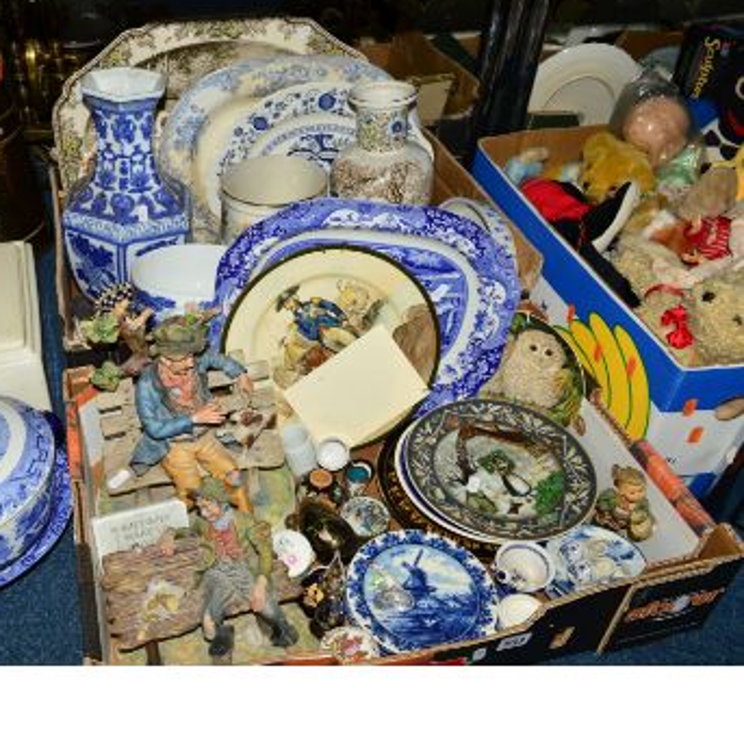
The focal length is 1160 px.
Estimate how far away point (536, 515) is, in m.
1.420
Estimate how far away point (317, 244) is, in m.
1.468
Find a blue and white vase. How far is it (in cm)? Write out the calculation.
Position in the image: (120, 183)
Edge pixels: (111, 285), (131, 68)
Apparent size = √((131 − 111)² + (285 − 68)²) = 218 px
True size ≈ 30.2 cm
Depth = focal length × true size / apparent size = 1160 × 30.2 / 218 = 160.7 cm
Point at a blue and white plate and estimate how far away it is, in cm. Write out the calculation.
Position in the image: (415, 248)
Edge pixels: (252, 226), (512, 313)
Apparent size = √((512 − 252)² + (313 − 226)²) = 274 px
True size ≈ 35.7 cm
Depth = focal length × true size / apparent size = 1160 × 35.7 / 274 = 151.1 cm
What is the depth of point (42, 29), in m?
2.120
